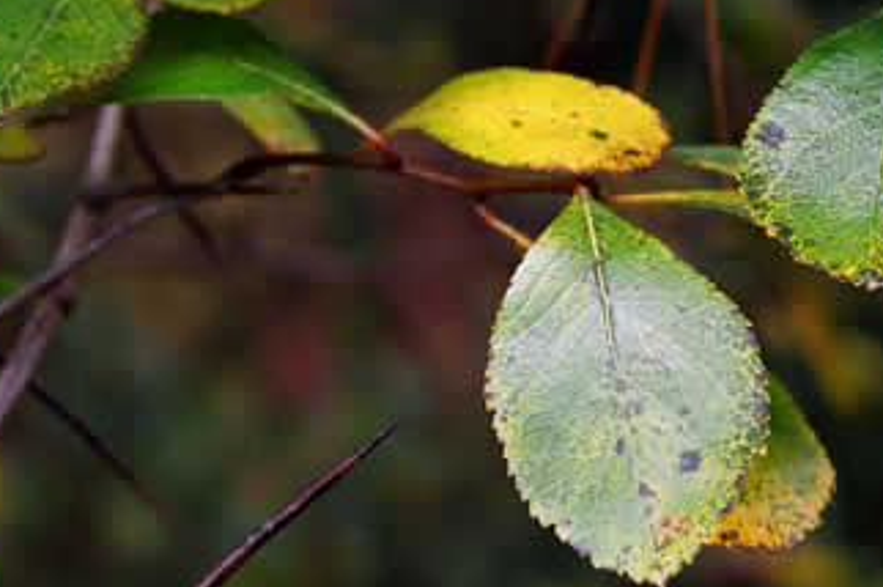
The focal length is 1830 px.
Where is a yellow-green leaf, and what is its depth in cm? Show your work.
Location: (541, 122)
Edge pixels: (401, 116), (667, 135)
Size in pixels = √((667 − 401)² + (135 − 116)²) = 267 px
Physical size ≈ 3.5 cm
Depth = focal length × physical size ÷ size in pixels = 1830 × 3.5 ÷ 267 = 24.0 cm
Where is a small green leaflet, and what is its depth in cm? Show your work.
Location: (623, 393)
Edge pixels: (577, 198), (667, 580)
Size in pixels = √((667 − 577)² + (580 − 198)²) = 392 px
Physical size ≈ 4.8 cm
Depth = focal length × physical size ÷ size in pixels = 1830 × 4.8 ÷ 392 = 22.4 cm
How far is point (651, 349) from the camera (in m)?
0.23
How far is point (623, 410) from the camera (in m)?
0.22
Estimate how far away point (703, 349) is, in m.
0.22
